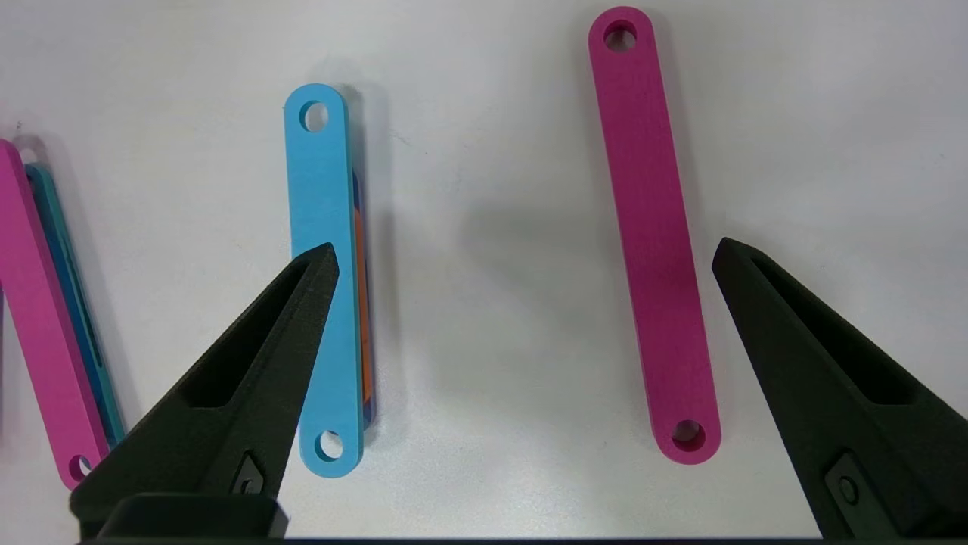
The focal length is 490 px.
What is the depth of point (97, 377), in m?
0.18
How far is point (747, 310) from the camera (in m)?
0.11
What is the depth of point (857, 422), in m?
0.07
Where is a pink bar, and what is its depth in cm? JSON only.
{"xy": [674, 353], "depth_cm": 13.3}
